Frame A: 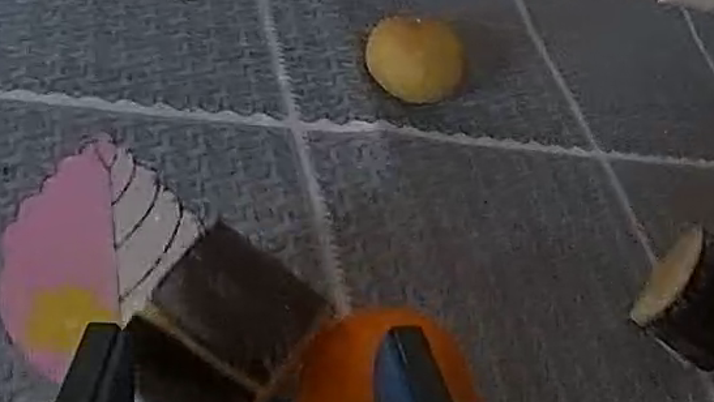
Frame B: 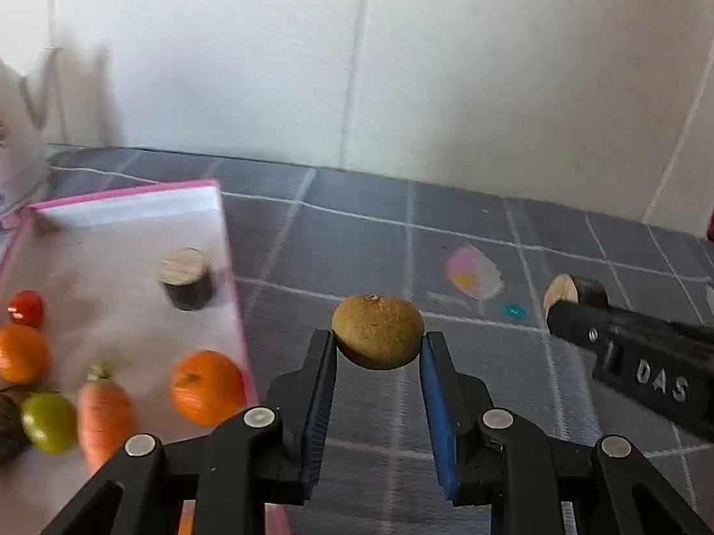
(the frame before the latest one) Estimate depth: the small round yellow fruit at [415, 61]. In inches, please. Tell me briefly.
Close to 8.6 inches.
